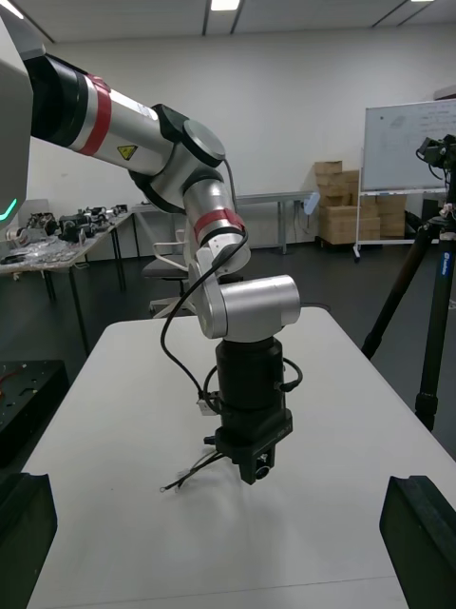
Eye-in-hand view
<question>I want the one farther from the camera, the spot at (148, 179) or the spot at (225, 341). Answer in JSON.</question>
<answer>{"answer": "spot at (148, 179)"}</answer>
<question>So is the spot at (278, 347) further from the camera than 20 centimeters, would you say? Answer in JSON.</question>
<answer>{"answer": true}</answer>
<question>So how far is the spot at (278, 347) from the spot at (122, 418), in centimeters? Answer in JSON.</question>
<answer>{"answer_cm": 44.1}</answer>
<question>What depth would a depth sensor at the camera report for the spot at (322, 264), in centimeters? Answer in JSON.</question>
<answer>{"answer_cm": 444.1}</answer>
